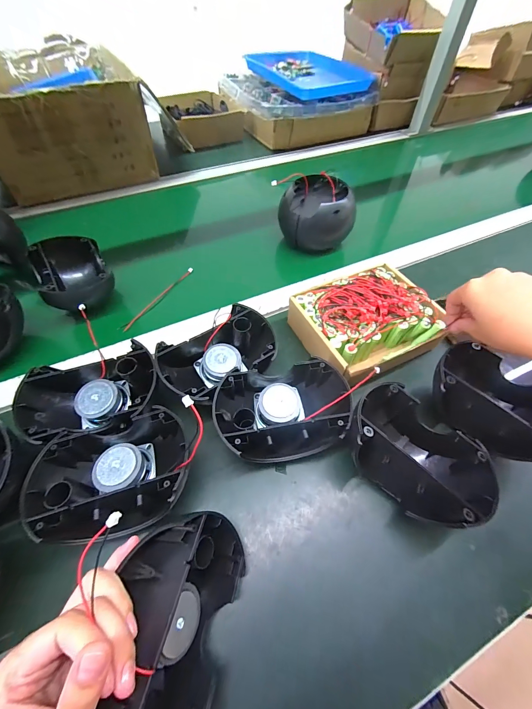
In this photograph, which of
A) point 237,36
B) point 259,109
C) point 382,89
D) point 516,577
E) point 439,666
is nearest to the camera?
point 439,666

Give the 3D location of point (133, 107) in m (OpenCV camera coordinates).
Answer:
(-0.257, -0.480, 0.569)

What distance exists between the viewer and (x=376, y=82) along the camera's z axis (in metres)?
0.765

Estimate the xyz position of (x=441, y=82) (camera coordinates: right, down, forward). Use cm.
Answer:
(45.8, -70.9, 76.4)

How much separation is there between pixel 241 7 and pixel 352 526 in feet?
7.909

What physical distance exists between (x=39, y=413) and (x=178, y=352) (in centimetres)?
15.4

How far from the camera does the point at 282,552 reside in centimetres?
27.3

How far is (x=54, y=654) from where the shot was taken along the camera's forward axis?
15.5cm

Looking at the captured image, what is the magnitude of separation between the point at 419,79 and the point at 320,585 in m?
1.120

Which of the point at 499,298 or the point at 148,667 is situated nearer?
the point at 148,667

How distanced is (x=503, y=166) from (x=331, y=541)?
149.4 centimetres

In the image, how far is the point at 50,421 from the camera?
0.317 m

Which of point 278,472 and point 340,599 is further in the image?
point 278,472

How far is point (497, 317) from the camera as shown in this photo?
0.858ft

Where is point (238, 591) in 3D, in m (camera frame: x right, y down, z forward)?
(-0.024, 0.208, 0.257)

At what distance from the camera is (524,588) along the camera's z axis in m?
0.258

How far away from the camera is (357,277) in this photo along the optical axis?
0.401 meters

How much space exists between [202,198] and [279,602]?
810 mm

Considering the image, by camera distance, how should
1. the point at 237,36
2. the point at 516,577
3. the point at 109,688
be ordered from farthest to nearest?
the point at 237,36, the point at 516,577, the point at 109,688

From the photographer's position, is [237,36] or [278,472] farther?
[237,36]

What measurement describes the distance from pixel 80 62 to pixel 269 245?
28.59 inches

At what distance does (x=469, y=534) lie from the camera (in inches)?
11.06

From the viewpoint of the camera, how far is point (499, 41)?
0.818 m
